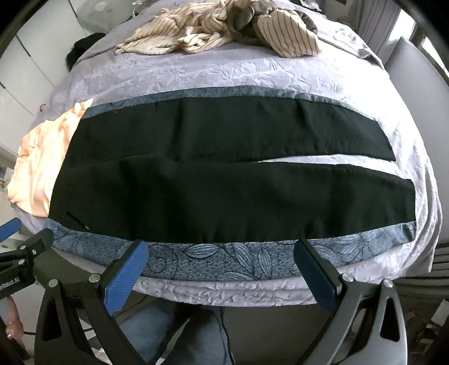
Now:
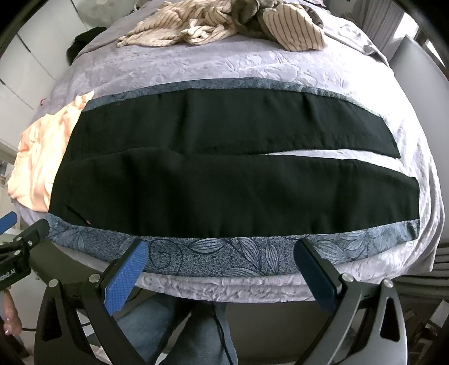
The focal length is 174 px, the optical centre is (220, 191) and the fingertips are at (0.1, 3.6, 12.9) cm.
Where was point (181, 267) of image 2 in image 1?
[177, 272]
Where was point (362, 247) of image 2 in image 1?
[356, 251]
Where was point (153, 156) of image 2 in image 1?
[150, 163]
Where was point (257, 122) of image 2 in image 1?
[250, 129]
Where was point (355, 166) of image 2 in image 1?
[348, 171]
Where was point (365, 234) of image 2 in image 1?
[359, 238]
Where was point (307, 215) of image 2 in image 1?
[301, 220]
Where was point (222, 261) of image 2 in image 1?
[216, 266]
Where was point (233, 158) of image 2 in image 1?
[227, 165]
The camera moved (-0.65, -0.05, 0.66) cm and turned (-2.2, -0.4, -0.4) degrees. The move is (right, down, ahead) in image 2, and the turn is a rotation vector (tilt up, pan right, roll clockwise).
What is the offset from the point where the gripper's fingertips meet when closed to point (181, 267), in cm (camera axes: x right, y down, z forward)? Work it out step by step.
Match in image 1: (177, 272)
Lens distortion: too large to triangulate
Estimated depth: about 21.5 cm
Right of the camera: about -5.3 cm
Down from the camera: about 10.3 cm
From the fingertips = (right, down, depth) - fingertips = (-5.3, 10.3, 21.5) - (0.1, 3.6, 12.9) = (-5.4, 6.7, 8.6) cm
Would the fingertips close on that exact spot? no
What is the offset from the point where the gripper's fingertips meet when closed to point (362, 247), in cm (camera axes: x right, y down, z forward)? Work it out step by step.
Match in image 1: (356, 251)
Lens distortion: too large to triangulate
Estimated depth: about 19.9 cm
Right of the camera: about 22.9 cm
Down from the camera: about 9.0 cm
From the fingertips = (right, down, depth) - fingertips = (22.9, 9.0, 19.9) - (0.1, 3.6, 12.9) = (22.8, 5.4, 7.0) cm
Would the fingertips close on that exact spot? no
